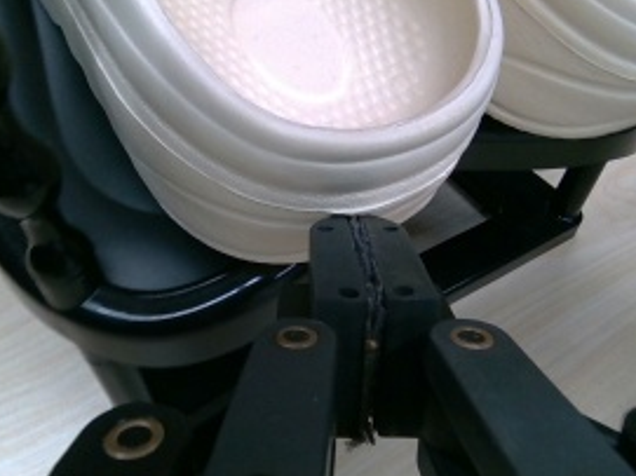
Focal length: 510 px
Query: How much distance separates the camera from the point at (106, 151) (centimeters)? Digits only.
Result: 15.7
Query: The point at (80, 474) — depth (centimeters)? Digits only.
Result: 5.2
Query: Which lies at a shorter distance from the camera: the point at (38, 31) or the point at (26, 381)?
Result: point at (38, 31)
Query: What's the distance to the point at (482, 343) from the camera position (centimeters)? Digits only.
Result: 6.9
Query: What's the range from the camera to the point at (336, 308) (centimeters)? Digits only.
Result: 7.4
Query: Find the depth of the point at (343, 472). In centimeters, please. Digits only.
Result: 21.2
